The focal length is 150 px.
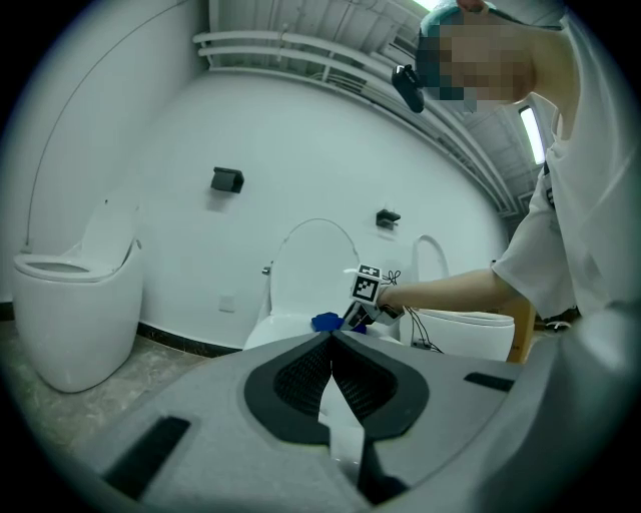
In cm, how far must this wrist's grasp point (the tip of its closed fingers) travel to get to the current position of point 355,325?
30.6

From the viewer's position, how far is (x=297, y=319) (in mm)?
479

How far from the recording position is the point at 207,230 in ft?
2.448

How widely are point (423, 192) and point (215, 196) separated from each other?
1763mm

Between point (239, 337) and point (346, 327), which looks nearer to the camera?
point (346, 327)

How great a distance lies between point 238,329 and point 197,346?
296 millimetres

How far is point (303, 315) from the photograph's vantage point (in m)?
0.515

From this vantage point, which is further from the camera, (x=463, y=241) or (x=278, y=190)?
(x=463, y=241)

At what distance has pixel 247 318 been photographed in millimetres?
763

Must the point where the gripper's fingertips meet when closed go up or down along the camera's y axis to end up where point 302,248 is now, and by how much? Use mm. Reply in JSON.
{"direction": "up", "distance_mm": 81}

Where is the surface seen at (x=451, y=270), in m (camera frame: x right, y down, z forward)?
(1.325, 0.148, 1.331)

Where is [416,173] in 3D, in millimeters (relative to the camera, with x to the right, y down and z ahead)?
(937, -854, 1323)

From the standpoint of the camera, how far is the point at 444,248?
4.340 feet

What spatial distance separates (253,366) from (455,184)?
102.33 inches

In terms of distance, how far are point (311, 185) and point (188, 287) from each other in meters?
0.988

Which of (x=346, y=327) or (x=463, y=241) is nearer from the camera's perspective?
(x=346, y=327)

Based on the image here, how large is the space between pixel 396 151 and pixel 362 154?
472mm

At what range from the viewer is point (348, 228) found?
1005 millimetres

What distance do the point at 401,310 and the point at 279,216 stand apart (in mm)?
800

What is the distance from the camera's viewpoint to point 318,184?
0.978 metres

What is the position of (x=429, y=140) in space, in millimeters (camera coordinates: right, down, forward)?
(1329, -1486, 1439)

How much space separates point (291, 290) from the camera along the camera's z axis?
0.530 m

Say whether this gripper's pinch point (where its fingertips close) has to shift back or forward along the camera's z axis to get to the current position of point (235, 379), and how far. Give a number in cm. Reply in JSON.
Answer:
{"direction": "back", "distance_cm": 6.1}

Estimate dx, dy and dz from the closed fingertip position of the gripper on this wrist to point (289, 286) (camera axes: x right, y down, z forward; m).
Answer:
(-0.137, 0.055, 0.423)

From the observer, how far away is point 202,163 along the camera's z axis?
756mm

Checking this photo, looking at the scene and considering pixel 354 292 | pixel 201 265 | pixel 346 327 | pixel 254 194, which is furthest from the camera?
pixel 254 194

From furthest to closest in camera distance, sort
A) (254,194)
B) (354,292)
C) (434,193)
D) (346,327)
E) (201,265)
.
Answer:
(434,193), (254,194), (201,265), (346,327), (354,292)
